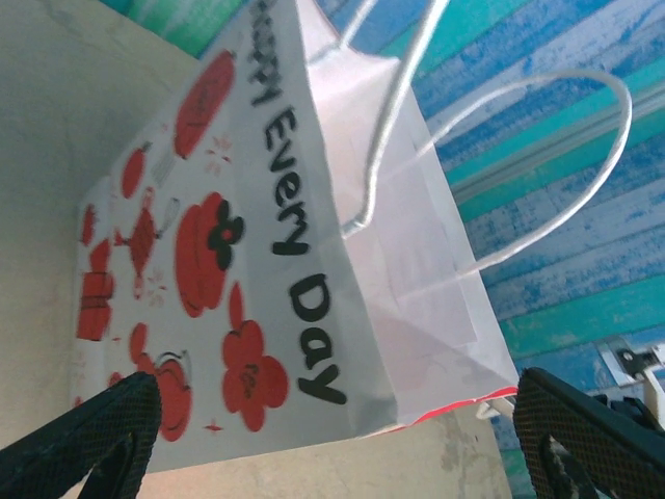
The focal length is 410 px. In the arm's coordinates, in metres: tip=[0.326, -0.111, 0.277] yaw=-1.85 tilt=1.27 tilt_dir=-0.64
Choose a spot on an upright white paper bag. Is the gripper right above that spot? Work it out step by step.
Upright white paper bag: pixel (260, 260)
Going straight down, the gripper lands at: (8, 485)
Gap right in the picture ≈ 0.004 m
Gap up in the picture ≈ 0.061 m
Picture right, in the arm's axes = (cos(yaw), sin(yaw)) = (cos(-1.85), sin(-1.85)) = (-0.276, -0.961)
Picture up, in the arm's axes = (-sin(yaw), cos(yaw)) = (0.961, -0.276)
Move = gap right × picture right + gap up × picture up = 0.004 × (-0.276, -0.961) + 0.061 × (0.961, -0.276) = (0.058, -0.021) m
New position = tip + move = (0.326, -0.111) + (0.058, -0.021) = (0.384, -0.132) m
Distance to move = √(0.058² + (-0.021)²) = 0.062 m
Lined up (within 0.02 m)? 0.062 ≥ 0.02, so no
